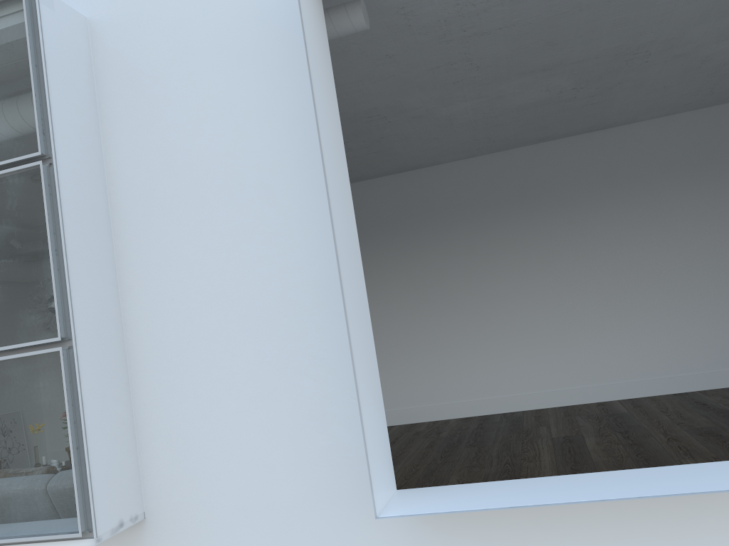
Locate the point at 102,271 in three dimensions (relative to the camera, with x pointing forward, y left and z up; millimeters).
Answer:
(2825, 1174, 8)

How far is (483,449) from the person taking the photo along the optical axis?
5852mm

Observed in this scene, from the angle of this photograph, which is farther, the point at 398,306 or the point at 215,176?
the point at 398,306

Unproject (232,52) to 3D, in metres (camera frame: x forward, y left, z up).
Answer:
(2.83, 0.59, 0.99)

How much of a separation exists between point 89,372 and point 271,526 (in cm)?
100

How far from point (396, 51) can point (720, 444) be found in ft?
12.5

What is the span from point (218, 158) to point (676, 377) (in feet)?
21.0

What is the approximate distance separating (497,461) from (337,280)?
3.30m

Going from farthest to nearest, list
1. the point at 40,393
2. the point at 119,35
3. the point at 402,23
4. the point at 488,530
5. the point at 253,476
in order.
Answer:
the point at 40,393 → the point at 402,23 → the point at 119,35 → the point at 253,476 → the point at 488,530

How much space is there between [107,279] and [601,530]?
230cm

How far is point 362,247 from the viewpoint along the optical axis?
834 centimetres

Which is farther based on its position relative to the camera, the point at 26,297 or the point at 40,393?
the point at 26,297

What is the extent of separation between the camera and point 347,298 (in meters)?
2.33

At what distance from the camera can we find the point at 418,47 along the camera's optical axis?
181 inches

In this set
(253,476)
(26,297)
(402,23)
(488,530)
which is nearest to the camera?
(488,530)

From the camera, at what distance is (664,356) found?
7.35 m

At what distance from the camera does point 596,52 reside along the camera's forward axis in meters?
5.20

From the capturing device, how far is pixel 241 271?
276cm

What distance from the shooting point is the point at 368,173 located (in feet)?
26.3

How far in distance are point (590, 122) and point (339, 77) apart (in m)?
3.66

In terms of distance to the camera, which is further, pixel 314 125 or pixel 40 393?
pixel 40 393

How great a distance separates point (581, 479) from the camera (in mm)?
2292

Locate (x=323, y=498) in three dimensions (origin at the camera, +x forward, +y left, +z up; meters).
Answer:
(2.62, 0.17, -0.93)
